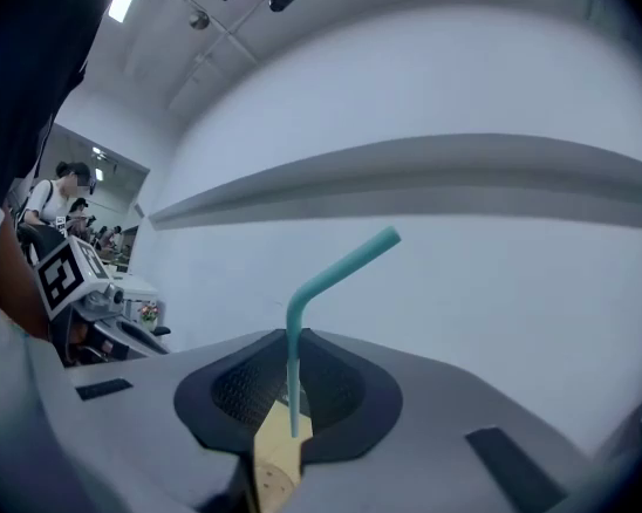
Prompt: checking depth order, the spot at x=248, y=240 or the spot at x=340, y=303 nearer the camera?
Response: Going with the spot at x=340, y=303.

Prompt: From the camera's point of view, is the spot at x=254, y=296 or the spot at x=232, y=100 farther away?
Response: The spot at x=232, y=100 is further.

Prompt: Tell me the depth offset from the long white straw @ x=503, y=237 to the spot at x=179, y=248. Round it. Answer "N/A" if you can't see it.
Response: N/A

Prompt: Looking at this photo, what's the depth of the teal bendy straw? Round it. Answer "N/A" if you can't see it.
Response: About 10 centimetres from the camera.

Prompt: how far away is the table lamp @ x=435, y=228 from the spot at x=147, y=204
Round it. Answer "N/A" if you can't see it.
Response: N/A

